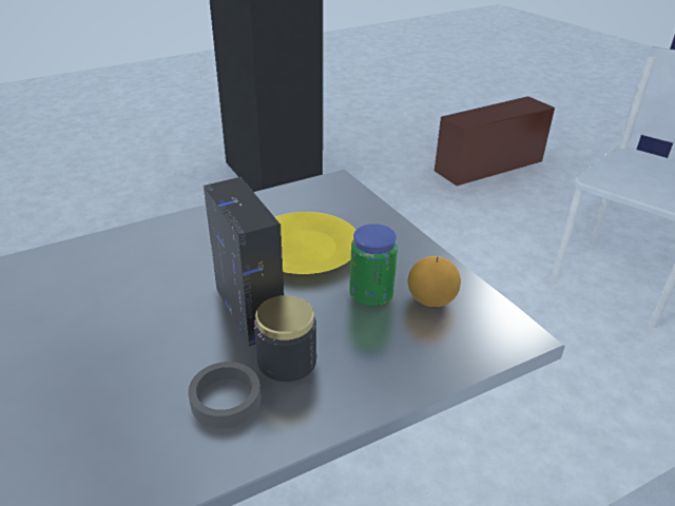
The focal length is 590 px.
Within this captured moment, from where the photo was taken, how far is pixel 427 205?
116.38 inches

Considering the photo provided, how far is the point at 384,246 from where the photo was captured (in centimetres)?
90.6

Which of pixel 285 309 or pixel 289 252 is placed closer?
pixel 285 309

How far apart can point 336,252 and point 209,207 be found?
0.947ft

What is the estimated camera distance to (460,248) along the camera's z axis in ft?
8.695

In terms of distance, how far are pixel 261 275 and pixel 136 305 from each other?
270 millimetres

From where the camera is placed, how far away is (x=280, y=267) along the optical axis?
0.837 meters

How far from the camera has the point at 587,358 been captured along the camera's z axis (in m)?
2.106

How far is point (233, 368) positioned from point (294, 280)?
0.244 metres

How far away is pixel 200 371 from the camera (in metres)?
0.813

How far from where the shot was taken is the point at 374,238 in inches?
36.25

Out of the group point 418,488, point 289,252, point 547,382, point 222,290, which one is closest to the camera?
point 222,290

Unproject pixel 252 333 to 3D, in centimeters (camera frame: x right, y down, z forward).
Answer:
(-12.8, 12.1, 87.9)

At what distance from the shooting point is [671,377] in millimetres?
2044

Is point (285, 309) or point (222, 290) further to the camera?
point (222, 290)

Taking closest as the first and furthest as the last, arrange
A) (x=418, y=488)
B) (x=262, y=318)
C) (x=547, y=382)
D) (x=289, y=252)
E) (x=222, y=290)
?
1. (x=262, y=318)
2. (x=222, y=290)
3. (x=289, y=252)
4. (x=418, y=488)
5. (x=547, y=382)

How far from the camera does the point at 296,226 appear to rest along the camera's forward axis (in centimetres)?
115.7

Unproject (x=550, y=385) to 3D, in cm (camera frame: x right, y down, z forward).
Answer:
(69.9, 43.7, 200.2)

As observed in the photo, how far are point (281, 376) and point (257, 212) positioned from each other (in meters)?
0.233

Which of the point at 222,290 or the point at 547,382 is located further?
the point at 547,382

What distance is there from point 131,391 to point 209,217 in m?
0.282

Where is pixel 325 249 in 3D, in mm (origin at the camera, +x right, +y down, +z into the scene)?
(-23, -7, 1099)

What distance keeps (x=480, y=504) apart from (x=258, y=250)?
1.191m
